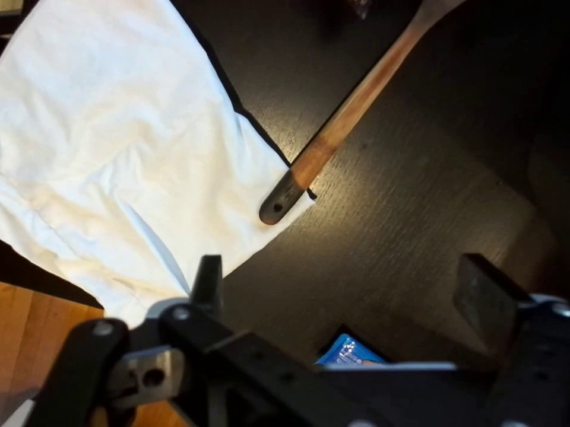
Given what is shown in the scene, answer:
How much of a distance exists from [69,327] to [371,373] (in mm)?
1606

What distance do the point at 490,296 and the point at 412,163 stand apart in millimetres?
245

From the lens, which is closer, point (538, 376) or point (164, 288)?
point (538, 376)

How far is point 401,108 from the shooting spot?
0.355 meters

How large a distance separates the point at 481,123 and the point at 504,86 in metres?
0.031

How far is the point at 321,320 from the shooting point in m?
0.446

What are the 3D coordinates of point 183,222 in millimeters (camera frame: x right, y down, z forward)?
(-92, 8, 390)

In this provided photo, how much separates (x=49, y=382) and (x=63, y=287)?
31.26 inches

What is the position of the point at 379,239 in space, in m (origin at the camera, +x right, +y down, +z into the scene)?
(0.086, 0.024, 0.403)

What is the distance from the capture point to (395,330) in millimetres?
441

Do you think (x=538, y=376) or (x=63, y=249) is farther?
(x=63, y=249)

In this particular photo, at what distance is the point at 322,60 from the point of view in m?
0.346

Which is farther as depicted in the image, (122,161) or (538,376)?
(122,161)

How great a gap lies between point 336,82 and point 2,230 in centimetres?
34.0

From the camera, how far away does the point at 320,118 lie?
0.364 metres

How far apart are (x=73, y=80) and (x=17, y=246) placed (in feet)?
0.577

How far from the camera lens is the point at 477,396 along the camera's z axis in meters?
0.090

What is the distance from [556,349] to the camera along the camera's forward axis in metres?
0.096

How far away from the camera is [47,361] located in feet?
5.050

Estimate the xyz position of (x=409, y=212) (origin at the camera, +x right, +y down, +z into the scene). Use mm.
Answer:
(109, -1, 390)

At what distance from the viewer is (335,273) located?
0.422 m
